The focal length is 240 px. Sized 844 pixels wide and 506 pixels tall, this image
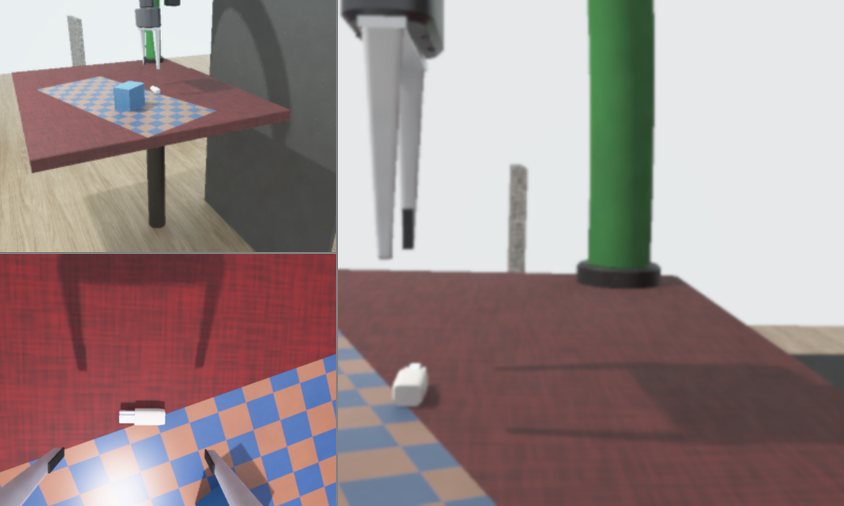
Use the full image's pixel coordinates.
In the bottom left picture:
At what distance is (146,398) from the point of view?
25.0 centimetres

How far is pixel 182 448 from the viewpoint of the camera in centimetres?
26.1

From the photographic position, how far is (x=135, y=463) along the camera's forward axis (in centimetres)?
25.5

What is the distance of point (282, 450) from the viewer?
278mm

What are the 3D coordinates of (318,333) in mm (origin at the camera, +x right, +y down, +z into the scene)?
(171, -52, 270)

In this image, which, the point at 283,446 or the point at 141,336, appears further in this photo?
the point at 283,446

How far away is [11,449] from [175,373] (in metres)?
0.183

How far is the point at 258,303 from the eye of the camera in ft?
0.842

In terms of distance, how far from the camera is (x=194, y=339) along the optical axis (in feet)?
0.823

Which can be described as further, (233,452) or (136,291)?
(233,452)

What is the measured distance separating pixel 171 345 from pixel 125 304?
0.063m

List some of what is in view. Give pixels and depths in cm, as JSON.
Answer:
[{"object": "plug", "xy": [143, 417], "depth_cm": 23.8}]

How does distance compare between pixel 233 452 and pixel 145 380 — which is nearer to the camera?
pixel 145 380

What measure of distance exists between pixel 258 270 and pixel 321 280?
76 millimetres

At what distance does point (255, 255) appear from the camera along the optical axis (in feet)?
0.823

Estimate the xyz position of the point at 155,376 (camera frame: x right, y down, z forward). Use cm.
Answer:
(-1.3, -0.3, 24.9)

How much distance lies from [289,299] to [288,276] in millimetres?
24

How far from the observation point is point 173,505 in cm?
26.6
